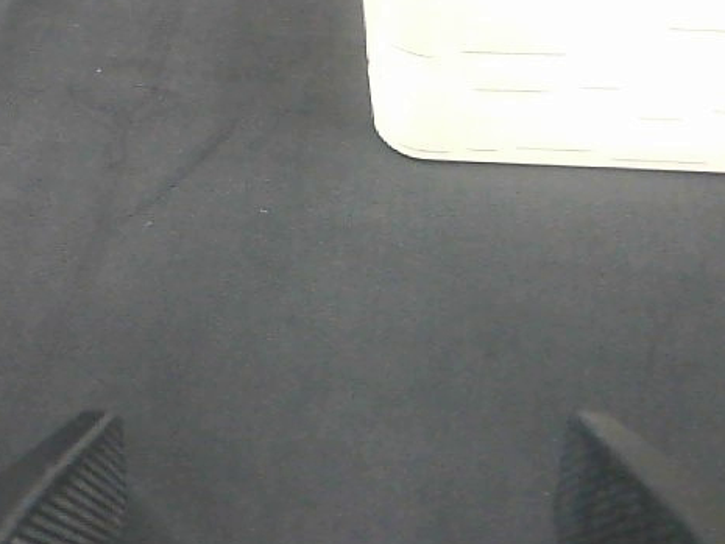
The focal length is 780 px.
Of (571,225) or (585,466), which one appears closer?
(585,466)

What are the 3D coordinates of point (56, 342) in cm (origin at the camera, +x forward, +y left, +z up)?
(37.2, 14.6, -3.4)

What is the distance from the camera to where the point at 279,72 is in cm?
47.7

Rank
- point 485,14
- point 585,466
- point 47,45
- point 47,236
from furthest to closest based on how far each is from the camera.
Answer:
point 47,45 > point 47,236 > point 485,14 > point 585,466

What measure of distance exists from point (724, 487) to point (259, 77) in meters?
0.331

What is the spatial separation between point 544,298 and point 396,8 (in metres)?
0.157

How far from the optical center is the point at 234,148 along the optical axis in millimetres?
442

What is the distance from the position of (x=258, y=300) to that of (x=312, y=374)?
1.96 inches

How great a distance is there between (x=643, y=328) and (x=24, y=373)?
11.59 inches

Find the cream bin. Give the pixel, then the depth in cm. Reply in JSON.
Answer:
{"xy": [593, 42], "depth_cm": 35.5}

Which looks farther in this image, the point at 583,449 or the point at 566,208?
the point at 566,208

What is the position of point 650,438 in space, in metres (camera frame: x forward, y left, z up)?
(0.351, -0.127, -0.074)

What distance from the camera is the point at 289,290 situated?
15.36 inches

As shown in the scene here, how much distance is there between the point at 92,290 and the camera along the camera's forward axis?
15.27 inches

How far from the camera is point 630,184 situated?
16.98 inches

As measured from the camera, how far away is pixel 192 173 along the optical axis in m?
0.431

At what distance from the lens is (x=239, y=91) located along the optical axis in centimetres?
46.7

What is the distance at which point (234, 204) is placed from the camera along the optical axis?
0.420m
